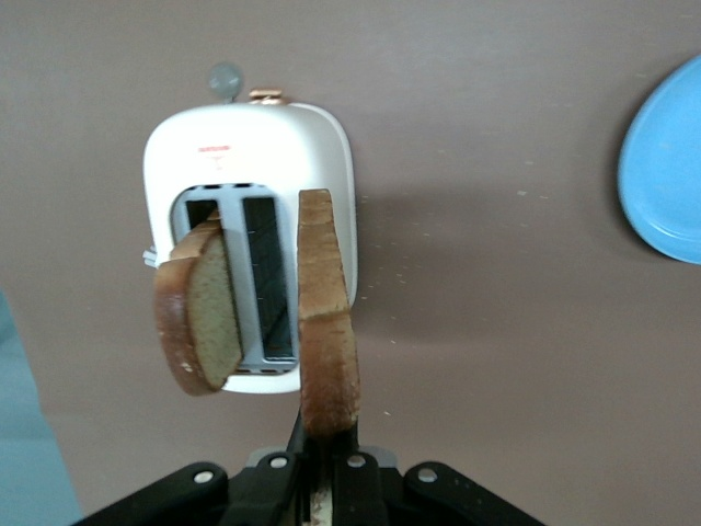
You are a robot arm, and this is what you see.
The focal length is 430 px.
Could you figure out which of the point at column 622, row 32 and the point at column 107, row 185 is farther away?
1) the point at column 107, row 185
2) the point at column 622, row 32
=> 1)
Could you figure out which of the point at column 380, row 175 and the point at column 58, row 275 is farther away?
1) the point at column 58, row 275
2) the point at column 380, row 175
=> 1)
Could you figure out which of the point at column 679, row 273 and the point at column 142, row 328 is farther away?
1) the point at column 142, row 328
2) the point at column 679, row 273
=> 1)
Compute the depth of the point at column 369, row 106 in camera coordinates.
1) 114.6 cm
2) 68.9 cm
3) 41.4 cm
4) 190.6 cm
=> 3)
